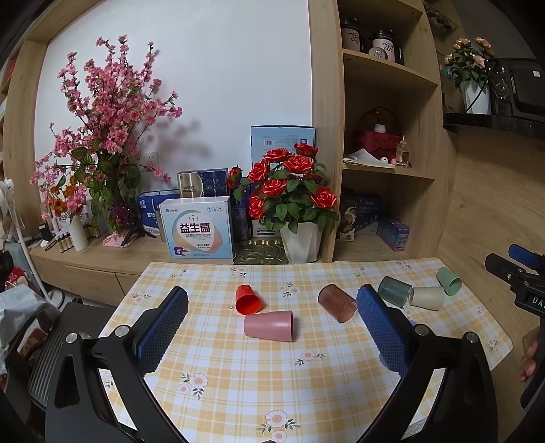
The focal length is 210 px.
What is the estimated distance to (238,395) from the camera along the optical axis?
0.30 meters

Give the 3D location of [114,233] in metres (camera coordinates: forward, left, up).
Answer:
(0.948, 0.888, -0.039)

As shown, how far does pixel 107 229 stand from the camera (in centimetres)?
100.3

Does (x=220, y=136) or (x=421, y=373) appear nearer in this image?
(x=421, y=373)

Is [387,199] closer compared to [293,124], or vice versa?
[293,124]

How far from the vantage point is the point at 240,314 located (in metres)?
0.51

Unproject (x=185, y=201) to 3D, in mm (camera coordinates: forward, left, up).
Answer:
(738, 324, 92)

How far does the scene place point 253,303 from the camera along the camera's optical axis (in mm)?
522

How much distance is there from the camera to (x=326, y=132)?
2.213 feet

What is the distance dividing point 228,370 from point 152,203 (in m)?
0.85

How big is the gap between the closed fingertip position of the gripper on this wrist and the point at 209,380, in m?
0.36

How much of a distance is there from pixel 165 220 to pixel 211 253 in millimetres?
226

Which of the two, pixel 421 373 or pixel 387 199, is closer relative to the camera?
pixel 421 373

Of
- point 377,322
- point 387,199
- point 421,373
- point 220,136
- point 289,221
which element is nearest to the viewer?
point 421,373

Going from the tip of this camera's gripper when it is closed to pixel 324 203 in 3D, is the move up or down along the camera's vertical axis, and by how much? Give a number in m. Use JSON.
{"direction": "up", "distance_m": 0.099}

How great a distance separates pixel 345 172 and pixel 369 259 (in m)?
0.43

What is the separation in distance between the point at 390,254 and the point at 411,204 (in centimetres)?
24.4

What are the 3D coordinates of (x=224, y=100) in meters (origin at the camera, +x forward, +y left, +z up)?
(0.825, 0.214, 0.578)

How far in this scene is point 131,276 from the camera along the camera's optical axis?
0.72 meters

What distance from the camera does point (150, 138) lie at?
2.891ft

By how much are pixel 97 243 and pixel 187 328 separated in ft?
2.98

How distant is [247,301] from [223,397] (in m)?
0.27

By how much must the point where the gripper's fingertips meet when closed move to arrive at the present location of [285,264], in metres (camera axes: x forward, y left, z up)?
(0.601, -0.051, -0.101)

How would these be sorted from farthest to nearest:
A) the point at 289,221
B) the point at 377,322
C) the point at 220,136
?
the point at 220,136 → the point at 289,221 → the point at 377,322

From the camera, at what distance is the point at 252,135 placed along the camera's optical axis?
0.82 m

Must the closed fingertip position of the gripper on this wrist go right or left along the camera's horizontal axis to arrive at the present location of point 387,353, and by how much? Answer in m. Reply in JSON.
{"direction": "right", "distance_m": 0.051}

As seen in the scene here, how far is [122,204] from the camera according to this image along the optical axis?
34.98 inches
